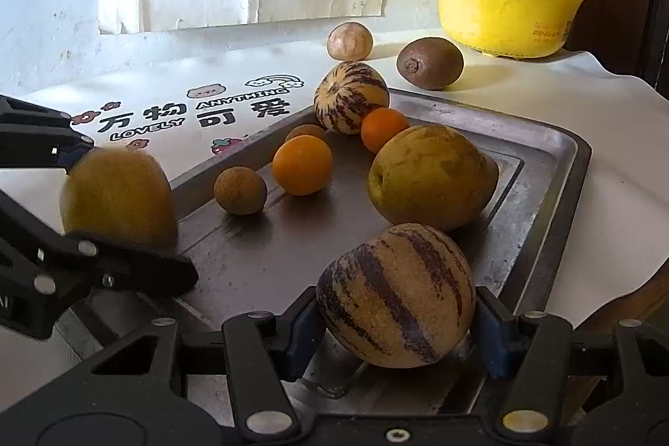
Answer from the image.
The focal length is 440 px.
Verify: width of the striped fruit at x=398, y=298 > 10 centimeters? nope
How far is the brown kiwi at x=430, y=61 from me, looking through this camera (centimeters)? About 37.4 centimeters from the camera.
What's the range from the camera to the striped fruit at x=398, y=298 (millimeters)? Roughly 113 millimeters.
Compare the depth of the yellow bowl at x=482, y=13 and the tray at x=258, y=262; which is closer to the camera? The tray is in front.
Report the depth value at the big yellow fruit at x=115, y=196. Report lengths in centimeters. Somewhere near 14.3 centimeters.
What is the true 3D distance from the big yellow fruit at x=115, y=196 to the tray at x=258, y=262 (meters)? Close to 0.075 meters.
